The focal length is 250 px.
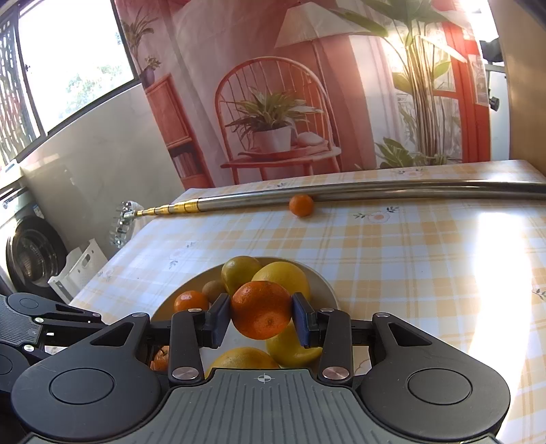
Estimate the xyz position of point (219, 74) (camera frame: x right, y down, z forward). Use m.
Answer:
(-0.142, -0.568, 0.744)

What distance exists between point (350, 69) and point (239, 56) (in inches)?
14.03

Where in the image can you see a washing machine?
(31, 256)

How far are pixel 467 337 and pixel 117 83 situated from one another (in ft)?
5.962

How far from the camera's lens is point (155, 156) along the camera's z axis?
1.264 m

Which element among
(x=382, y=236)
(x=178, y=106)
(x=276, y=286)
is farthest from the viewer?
(x=178, y=106)

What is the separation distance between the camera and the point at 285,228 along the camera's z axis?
383 mm

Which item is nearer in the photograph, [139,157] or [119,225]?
[119,225]

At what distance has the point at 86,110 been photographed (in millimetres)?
1060

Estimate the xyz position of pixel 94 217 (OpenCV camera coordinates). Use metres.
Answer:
(-0.974, -0.130, 1.271)

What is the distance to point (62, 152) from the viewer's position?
106.6cm

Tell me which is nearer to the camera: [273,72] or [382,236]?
[382,236]

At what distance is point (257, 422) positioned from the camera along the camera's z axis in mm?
40

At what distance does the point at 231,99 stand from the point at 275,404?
917 mm

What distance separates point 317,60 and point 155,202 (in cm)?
112.7

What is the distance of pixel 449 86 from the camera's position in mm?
458

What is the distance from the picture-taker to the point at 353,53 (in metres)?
0.539

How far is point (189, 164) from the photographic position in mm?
1057
